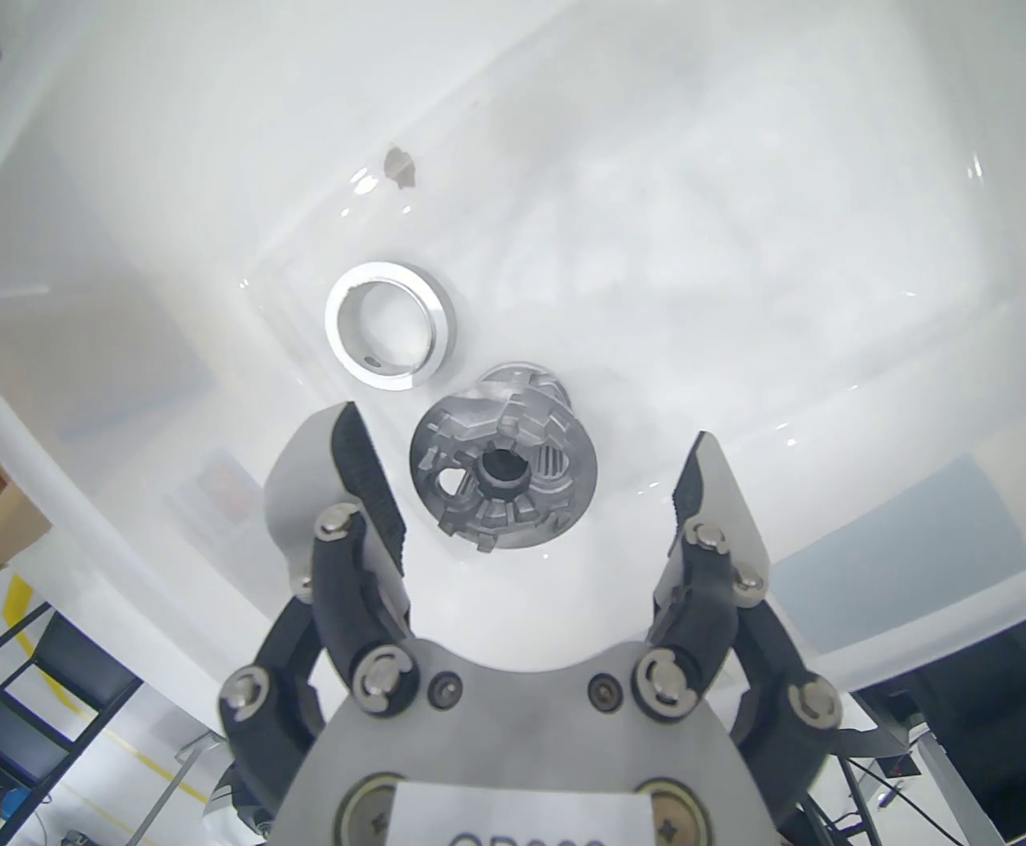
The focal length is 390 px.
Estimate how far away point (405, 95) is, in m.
0.122
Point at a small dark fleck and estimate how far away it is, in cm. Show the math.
Position in the image: (398, 167)
Opposite edges: (399, 147), (399, 188)
Apparent size = 188 − 147 = 41 px
True size ≈ 1.3 cm
Depth = focal length × true size / apparent size = 390 × 1.3 / 41 = 12.4 cm
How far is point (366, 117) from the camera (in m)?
0.126
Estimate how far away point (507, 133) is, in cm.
12.4
